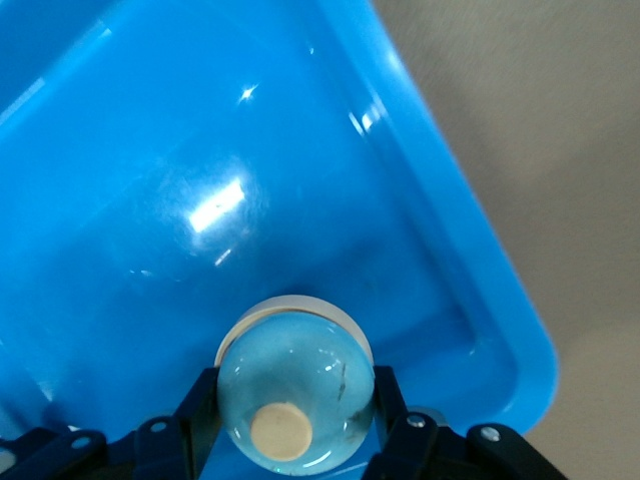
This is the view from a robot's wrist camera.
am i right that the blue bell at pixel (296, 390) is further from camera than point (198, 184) No.
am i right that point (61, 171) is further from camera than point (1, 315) No.
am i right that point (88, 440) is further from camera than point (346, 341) No.
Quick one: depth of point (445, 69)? It's roughly 15.4 cm from the lens.
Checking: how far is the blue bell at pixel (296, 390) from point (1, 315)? It's about 20.7 cm.
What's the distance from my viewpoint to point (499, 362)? Maybe 16.3 cm.
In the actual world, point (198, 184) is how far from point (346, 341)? Just about 10.2 cm.
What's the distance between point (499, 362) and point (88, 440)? It's about 15.1 cm.
